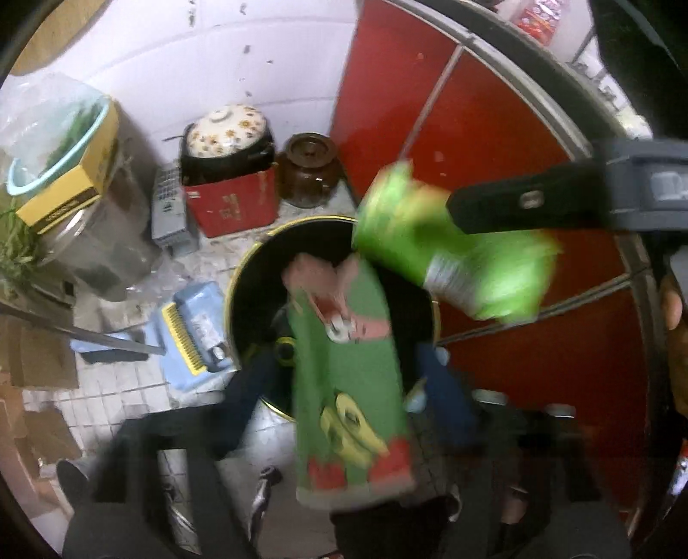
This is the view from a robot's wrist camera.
> What distance is pixel (429, 160) from the camera at, in metres? A rough figure will do.
0.44 m.
> Where in the image can you see a blue dustpan?
(194, 331)
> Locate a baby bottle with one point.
I'd need a view that shows the baby bottle, and this one doesn't.
